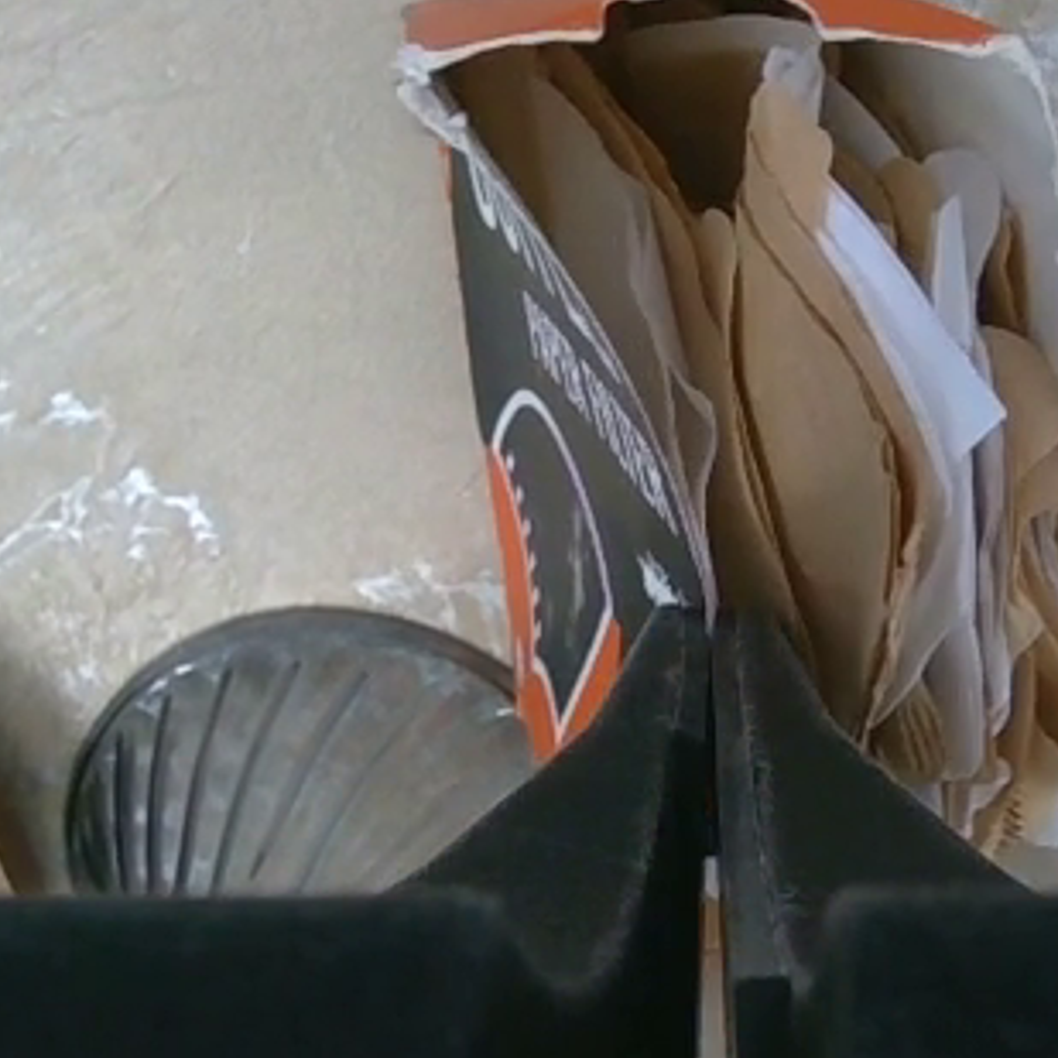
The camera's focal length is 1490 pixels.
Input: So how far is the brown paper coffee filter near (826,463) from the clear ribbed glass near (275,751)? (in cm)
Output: 19.8 cm.
